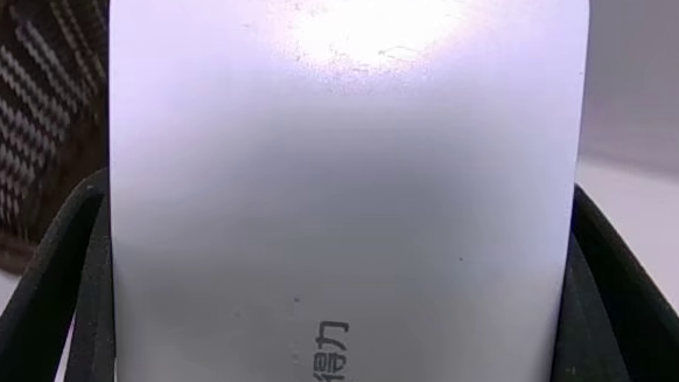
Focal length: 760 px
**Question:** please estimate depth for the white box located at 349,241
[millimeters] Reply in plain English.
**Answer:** Looking through the camera, the white box located at 349,241 is about 110 mm away.

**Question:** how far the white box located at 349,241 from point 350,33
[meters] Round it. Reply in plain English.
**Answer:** As the crow flies, the white box located at 349,241 to point 350,33 is 0.03 m.

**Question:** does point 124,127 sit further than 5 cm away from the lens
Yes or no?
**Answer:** yes

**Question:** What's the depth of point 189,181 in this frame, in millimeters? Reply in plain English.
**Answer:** Seen from the camera, point 189,181 lies at a depth of 109 mm.

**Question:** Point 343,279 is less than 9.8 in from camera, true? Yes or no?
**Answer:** yes

